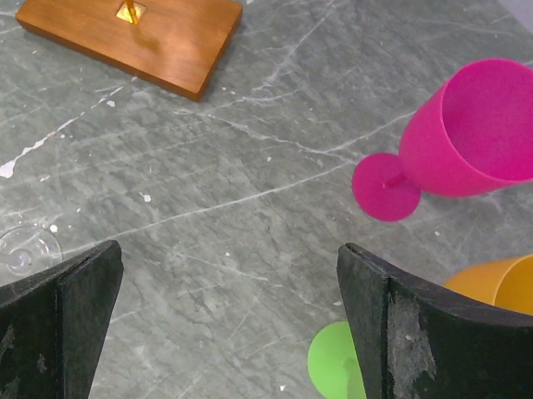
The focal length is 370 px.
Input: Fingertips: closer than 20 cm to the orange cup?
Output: Yes.
